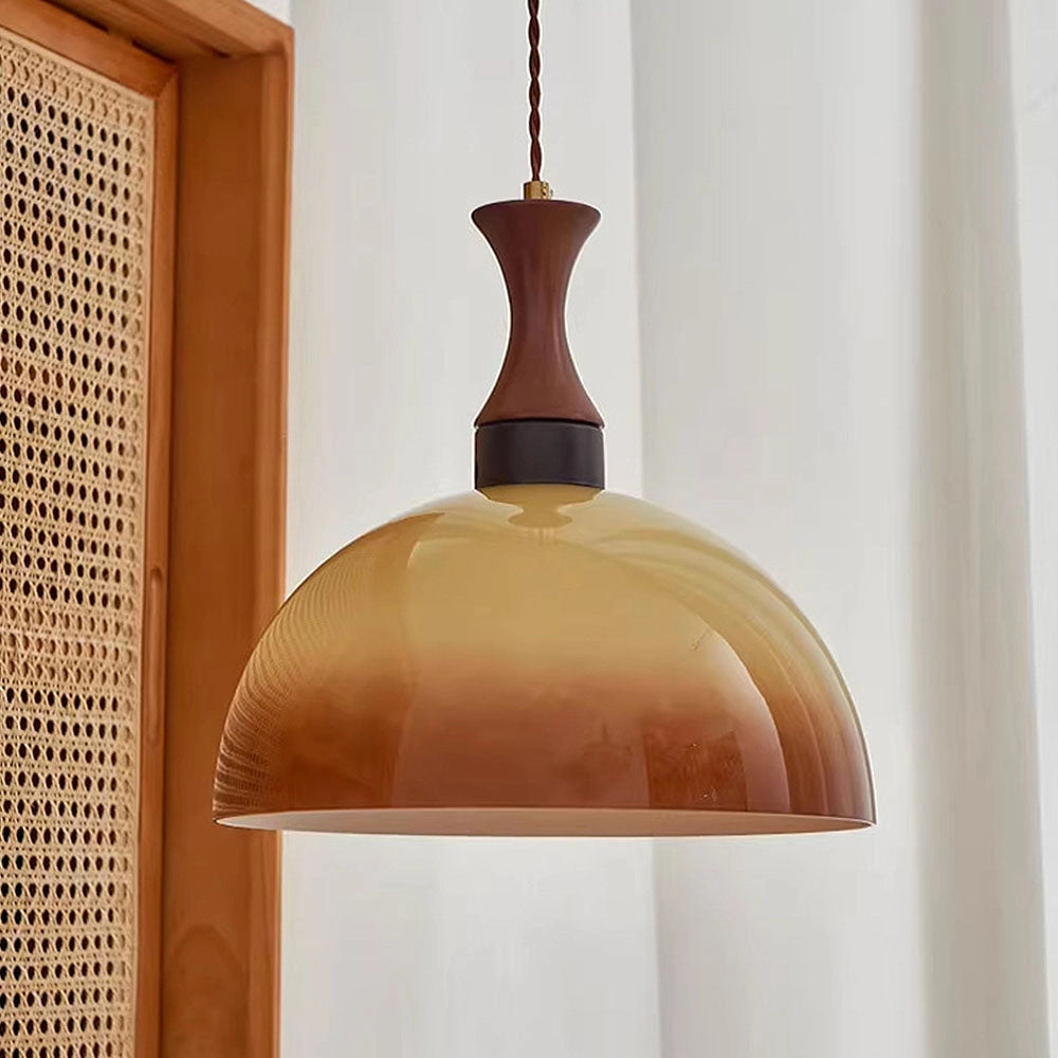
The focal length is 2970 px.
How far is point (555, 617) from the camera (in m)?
1.346
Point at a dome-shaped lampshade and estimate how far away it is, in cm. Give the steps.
Position in the image: (543, 686)
Endpoints: (247, 680), (844, 691)
Size in the image = sqrt((844 - 247)^2 + (691 - 680)^2) = 597 px
Actual size ≈ 27.3 cm
Depth = focal length * actual size / size in the image = 2970 * 27.3 / 597 = 135.8 cm
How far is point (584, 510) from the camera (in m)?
1.424
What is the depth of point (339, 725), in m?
1.341
